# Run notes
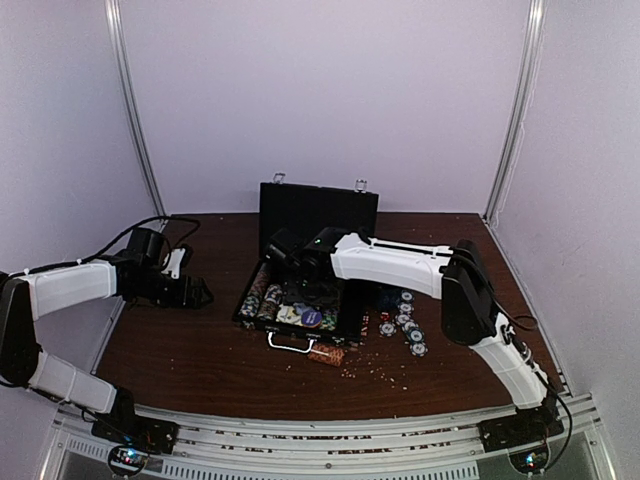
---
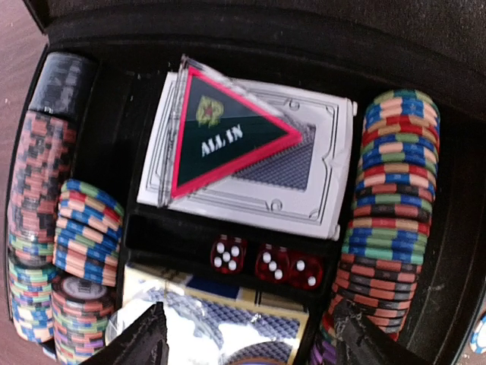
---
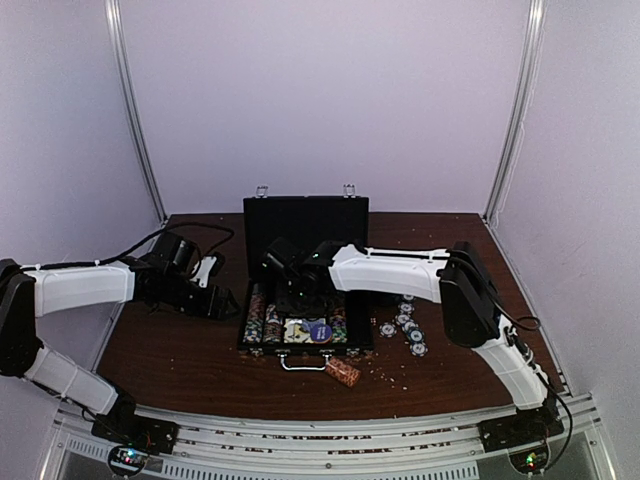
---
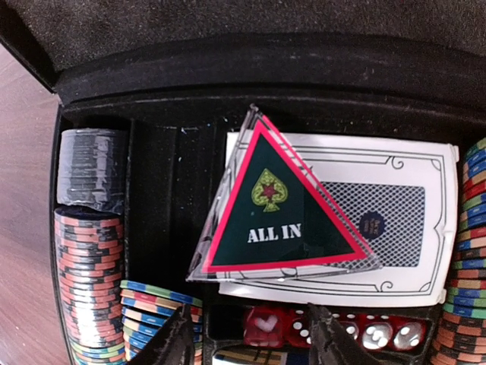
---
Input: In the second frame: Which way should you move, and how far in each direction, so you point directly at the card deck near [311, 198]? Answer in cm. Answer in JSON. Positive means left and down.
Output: {"left_cm": -2.5, "down_cm": -3.9}
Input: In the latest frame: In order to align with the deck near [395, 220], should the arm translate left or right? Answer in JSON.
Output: {"result": "right"}
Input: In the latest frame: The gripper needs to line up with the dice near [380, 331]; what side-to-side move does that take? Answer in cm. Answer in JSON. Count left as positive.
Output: {"left_cm": -5.6}
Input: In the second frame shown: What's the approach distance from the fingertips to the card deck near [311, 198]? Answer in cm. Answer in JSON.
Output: {"result_cm": 2.9}
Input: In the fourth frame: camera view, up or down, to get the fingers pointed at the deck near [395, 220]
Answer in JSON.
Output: {"result": "up"}
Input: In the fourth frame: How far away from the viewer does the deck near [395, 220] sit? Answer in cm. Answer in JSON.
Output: {"result_cm": 7.9}
